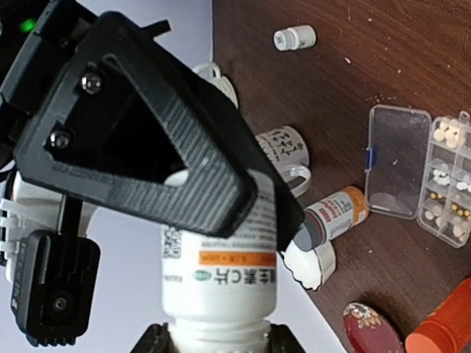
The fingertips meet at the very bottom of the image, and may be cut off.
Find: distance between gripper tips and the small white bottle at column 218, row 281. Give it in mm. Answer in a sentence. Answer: Measured from the fingertips, the small white bottle at column 218, row 281 is 29 millimetres away.
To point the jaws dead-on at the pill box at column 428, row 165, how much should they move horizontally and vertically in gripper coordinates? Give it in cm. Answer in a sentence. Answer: The alignment correction needed for the pill box at column 428, row 165 in the gripper's own frame is 21.9 centimetres to the right and 3.4 centimetres down.
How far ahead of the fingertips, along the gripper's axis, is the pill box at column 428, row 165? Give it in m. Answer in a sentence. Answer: Measured along the approach axis, the fingertips are short of the pill box at column 428, row 165 by 0.212 metres.
